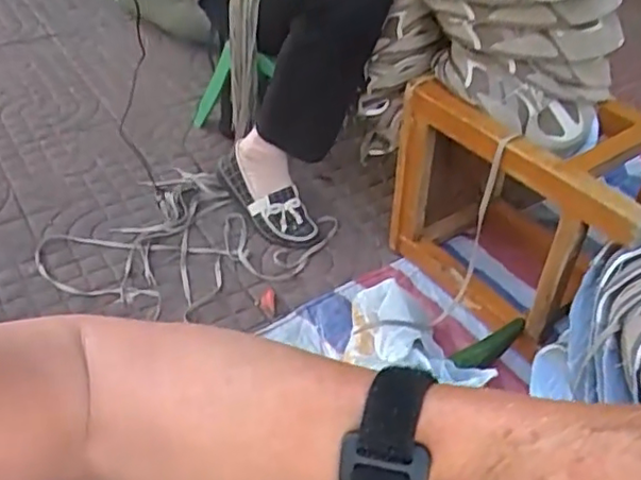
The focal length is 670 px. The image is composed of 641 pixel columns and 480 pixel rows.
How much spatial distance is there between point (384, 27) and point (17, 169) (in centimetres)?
76.4

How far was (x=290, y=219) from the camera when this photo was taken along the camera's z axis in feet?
3.678

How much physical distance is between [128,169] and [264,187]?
306mm

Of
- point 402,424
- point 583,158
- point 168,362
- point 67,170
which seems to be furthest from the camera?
point 67,170

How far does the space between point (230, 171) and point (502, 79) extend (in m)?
0.482

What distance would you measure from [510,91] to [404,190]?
0.797 ft

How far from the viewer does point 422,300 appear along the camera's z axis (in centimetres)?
104.2

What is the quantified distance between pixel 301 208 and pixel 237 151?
14.3 cm

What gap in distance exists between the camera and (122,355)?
286 mm

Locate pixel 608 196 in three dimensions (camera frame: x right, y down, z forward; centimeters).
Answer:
(32.2, -4.8, 73.0)

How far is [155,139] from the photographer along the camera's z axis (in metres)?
1.365

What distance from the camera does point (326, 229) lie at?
45.32 inches

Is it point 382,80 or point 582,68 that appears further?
point 382,80

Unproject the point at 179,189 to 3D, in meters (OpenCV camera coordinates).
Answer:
(-0.256, -0.092, 1.229)

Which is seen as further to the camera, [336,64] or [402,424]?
[336,64]

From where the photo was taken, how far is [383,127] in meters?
1.021

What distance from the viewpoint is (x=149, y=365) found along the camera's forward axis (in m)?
0.283

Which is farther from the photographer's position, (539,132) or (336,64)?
(336,64)

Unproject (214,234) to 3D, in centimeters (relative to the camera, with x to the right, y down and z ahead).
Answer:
(-18.1, -1.0, 115.2)

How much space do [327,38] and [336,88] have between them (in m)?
0.073

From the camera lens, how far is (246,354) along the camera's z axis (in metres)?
0.280

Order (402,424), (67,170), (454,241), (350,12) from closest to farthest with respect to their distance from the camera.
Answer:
(402,424)
(350,12)
(454,241)
(67,170)

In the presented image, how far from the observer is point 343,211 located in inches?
47.24
